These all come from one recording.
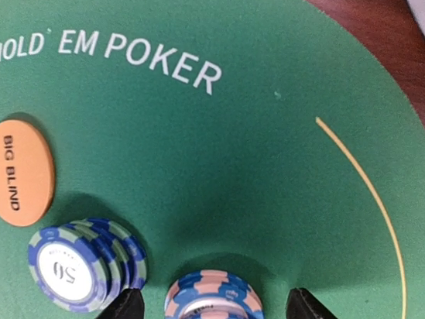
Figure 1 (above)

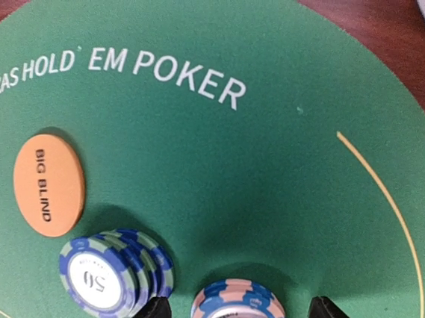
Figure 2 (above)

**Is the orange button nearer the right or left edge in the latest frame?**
Left.

